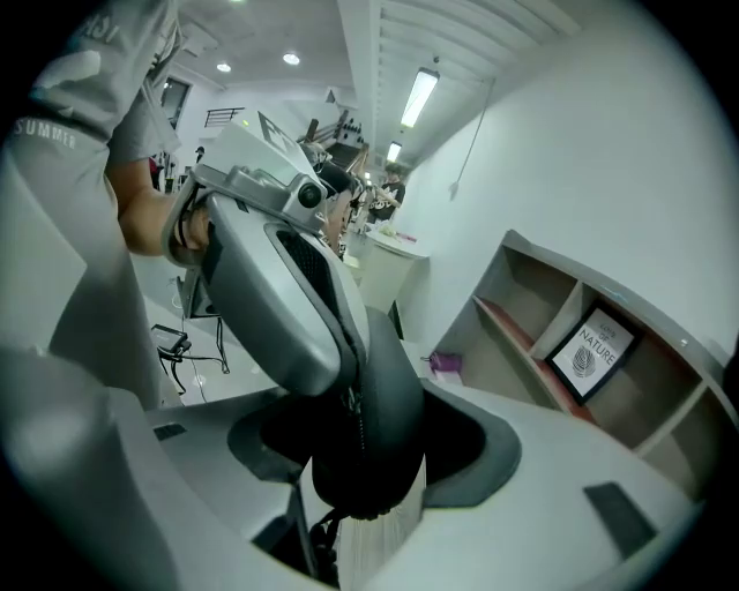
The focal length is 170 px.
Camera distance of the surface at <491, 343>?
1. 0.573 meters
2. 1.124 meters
1
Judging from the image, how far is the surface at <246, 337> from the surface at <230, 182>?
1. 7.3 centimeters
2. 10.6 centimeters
2
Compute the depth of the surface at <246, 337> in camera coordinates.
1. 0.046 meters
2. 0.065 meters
2
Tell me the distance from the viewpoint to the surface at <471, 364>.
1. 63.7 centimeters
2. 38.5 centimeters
1
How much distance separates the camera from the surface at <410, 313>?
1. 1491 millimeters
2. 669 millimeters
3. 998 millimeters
1
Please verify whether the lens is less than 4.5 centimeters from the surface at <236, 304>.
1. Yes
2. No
2
